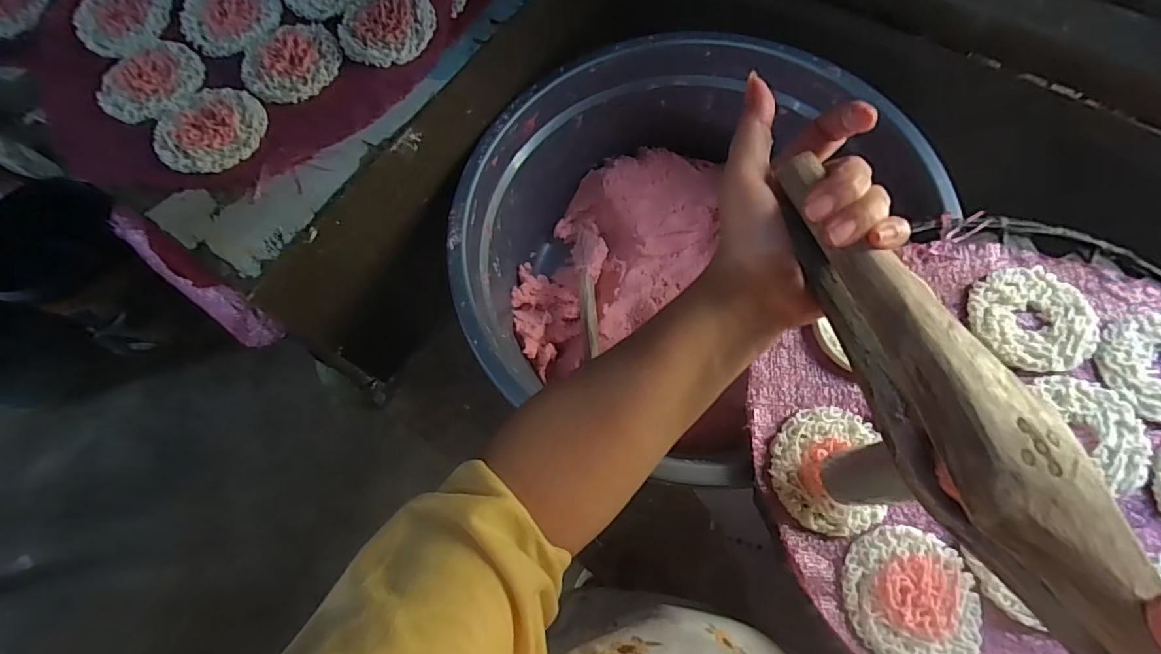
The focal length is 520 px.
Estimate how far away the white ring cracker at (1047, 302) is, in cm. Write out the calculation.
Opposite edges: (967, 319), (1099, 319)
Real size ≈ 9.5 cm
Apparent size = 1099 − 967 = 132 px
Distance from the camera = focal length × real size ÷ apparent size = 520 × 9.5 ÷ 132 = 37.4 cm
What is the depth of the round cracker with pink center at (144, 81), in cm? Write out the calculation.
Opposite edges: (105, 112), (195, 52)
Real size ≈ 8.8 cm
Apparent size = √((195 − 105)² + (112 − 52)²) = 108 px
Distance from the camera = focal length × real size ÷ apparent size = 520 × 8.8 ÷ 108 = 42.4 cm
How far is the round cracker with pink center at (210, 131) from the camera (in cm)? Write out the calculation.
Opposite edges: (154, 129), (267, 129)
Real size ≈ 8.7 cm
Apparent size = 267 − 154 = 113 px
Distance from the camera = focal length × real size ÷ apparent size = 520 × 8.7 ÷ 113 = 40.0 cm
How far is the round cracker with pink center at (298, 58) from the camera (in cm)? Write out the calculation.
Opposite edges: (241, 63), (341, 63)
Real size ≈ 8.1 cm
Apparent size = 341 − 241 = 100 px
Distance from the camera = focal length × real size ÷ apparent size = 520 × 8.1 ÷ 100 = 42.1 cm
